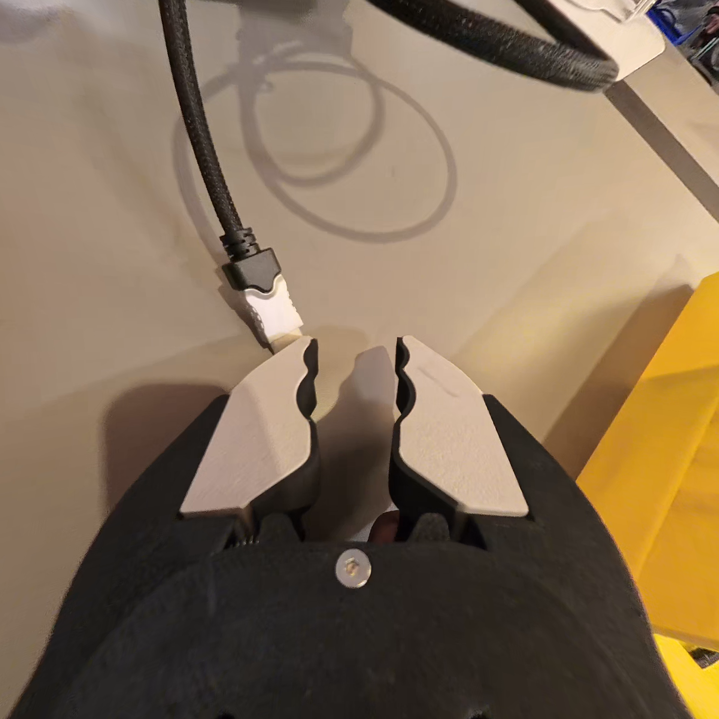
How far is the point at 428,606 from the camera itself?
1.79 inches

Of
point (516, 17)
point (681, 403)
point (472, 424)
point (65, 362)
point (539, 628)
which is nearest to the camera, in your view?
point (539, 628)

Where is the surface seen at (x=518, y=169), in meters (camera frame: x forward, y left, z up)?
(0.226, -0.120, 0.143)

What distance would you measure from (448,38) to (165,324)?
0.476 ft

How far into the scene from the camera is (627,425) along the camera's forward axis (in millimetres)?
174

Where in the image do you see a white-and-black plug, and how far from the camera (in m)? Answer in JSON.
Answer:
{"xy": [268, 299], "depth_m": 0.134}

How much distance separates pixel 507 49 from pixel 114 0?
0.23 m

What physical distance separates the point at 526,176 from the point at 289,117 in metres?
0.17

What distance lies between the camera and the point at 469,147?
0.715ft

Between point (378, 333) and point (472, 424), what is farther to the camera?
point (378, 333)

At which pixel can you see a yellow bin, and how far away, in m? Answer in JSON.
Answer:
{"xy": [642, 408], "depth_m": 0.176}

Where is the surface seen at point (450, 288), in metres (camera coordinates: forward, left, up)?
(0.184, -0.055, 0.043)

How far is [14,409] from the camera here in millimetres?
115

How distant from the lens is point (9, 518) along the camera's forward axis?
10.8cm

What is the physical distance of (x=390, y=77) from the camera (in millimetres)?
214

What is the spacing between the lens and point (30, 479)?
0.366 feet

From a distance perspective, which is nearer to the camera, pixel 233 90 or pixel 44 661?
pixel 44 661

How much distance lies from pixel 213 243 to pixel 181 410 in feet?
0.27

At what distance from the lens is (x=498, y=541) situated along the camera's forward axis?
0.06m
